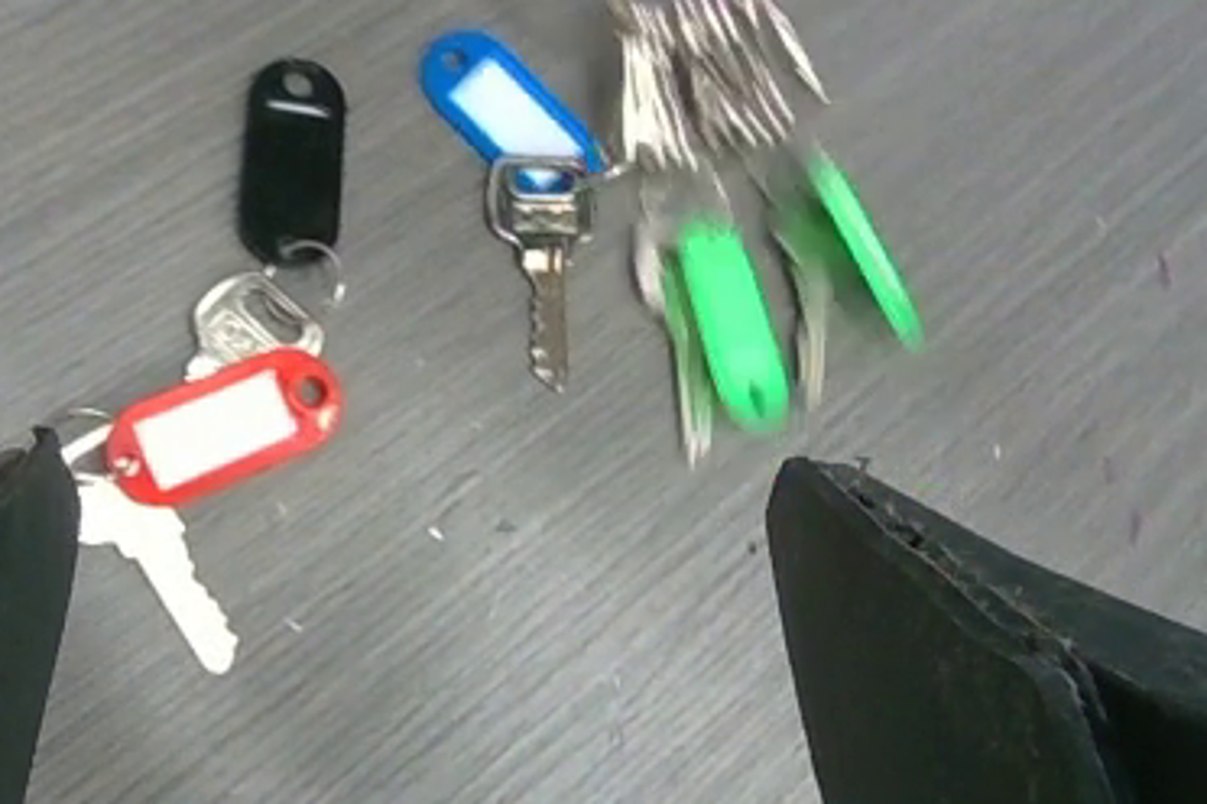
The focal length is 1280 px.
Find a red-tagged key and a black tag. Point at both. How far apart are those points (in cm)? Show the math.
Red-tagged key: at (193, 439), depth ≈ 24.8 cm
Black tag: at (296, 98), depth ≈ 27.5 cm
Gap across the image ≈ 7.3 cm
Depth gap = 27.5 - 24.8 = 2.7 cm
Total distance = sqrt(gap across the image^2 + depth gap^2) = sqrt(7.3^2 + 2.7^2) = 7.8 cm
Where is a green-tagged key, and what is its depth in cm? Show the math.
Pixel: (734, 329)
Opposite edges: (699, 222), (770, 434)
Apparent span = sqrt((770 - 699)^2 + (434 - 222)^2) = 224 px
Physical span ≈ 5.2 cm
Depth = focal length * physical span / apparent span = 1280 * 5.2 / 224 = 29.7 cm
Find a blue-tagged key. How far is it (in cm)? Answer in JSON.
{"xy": [481, 92], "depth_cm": 28.9}
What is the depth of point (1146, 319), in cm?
33.4
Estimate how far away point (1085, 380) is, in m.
0.323
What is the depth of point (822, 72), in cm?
32.3
